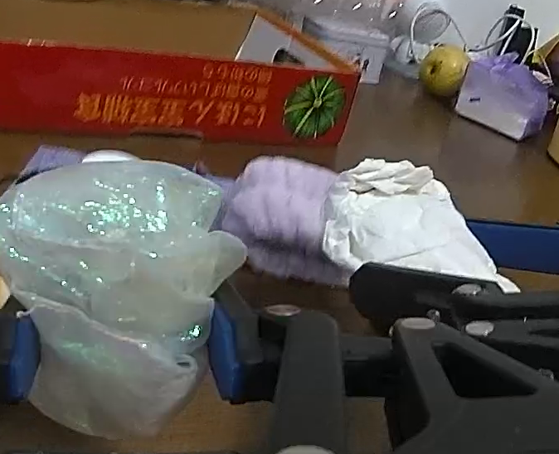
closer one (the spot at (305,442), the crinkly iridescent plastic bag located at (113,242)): the spot at (305,442)
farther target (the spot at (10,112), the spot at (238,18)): the spot at (238,18)
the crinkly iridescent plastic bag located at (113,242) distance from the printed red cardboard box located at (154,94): 14 inches
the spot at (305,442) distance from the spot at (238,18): 26 inches
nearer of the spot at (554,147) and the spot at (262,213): the spot at (262,213)
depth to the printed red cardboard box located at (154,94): 18 inches
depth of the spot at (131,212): 5 inches
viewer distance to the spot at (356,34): 30 inches
